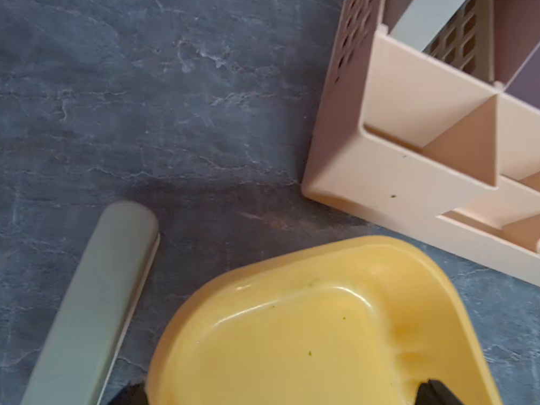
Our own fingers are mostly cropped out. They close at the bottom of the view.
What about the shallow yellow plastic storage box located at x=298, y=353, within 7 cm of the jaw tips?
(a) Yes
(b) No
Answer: (b)
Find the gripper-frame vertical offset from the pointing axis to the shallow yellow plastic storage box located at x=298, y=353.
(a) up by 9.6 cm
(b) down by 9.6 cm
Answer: (b)
